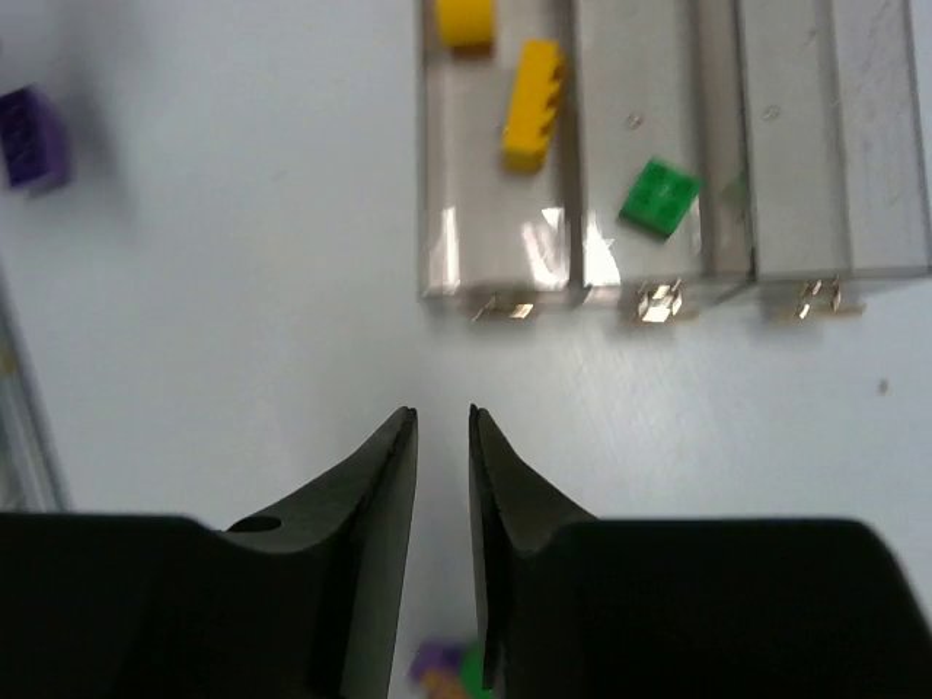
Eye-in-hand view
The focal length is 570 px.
Is the yellow-orange lego @ (539, 83) within 30cm of the gripper's fingertips by straight-line distance?

yep

Is the small green lego @ (658, 203) left of the robot's gripper in this frame?

nope

Is the small green lego @ (658, 203) located up or down from the yellow-orange lego @ (539, 83), as seen in the picture?

down

